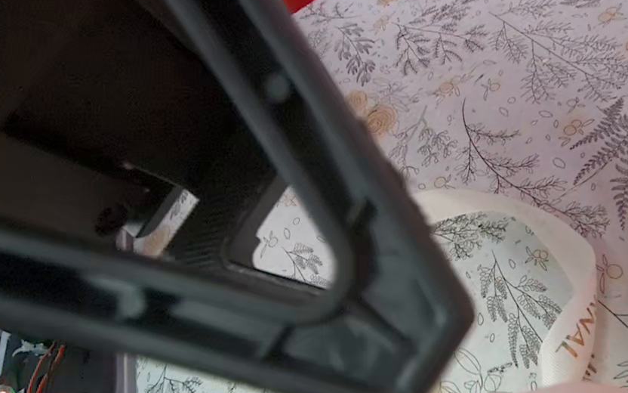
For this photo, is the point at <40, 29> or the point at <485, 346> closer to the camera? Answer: Depth-wise, of the point at <40, 29> and the point at <485, 346>, the nearer is the point at <40, 29>.
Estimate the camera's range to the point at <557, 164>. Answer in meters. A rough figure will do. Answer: The point at <557, 164> lies at roughly 0.30 m from the camera.
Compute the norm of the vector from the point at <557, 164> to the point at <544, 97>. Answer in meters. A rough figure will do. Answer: The segment joining the point at <557, 164> and the point at <544, 97> has a length of 0.06 m.
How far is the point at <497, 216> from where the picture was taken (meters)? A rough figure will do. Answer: The estimated depth of the point at <497, 216> from the camera is 0.30 m.
